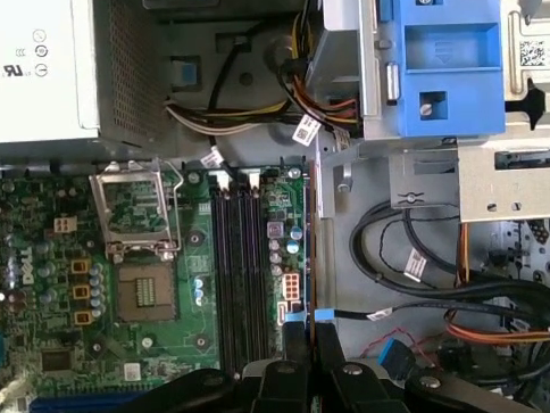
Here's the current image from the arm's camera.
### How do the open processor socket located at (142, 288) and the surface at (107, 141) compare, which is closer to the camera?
The surface at (107, 141) is in front.

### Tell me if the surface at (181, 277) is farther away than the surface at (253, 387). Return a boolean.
true

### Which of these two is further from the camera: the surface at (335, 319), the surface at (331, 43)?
The surface at (335, 319), it's more distant.

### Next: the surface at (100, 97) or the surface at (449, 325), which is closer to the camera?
The surface at (100, 97) is the nearer one.

